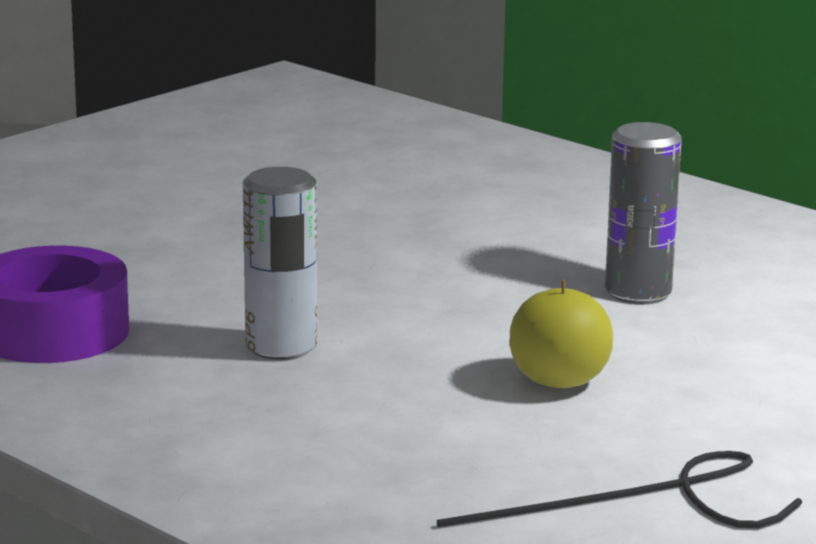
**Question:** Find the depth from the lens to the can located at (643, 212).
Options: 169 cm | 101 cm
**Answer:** 169 cm

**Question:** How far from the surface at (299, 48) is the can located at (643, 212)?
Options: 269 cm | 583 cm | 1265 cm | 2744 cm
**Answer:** 269 cm

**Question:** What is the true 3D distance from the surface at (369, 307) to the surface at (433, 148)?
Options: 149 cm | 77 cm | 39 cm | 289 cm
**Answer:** 39 cm

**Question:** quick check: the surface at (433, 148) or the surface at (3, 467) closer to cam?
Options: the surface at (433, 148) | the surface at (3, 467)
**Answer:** the surface at (3, 467)

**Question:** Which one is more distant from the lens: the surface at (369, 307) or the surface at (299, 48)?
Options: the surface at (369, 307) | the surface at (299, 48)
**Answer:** the surface at (299, 48)

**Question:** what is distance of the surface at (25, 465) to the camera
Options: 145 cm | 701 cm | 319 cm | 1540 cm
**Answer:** 145 cm

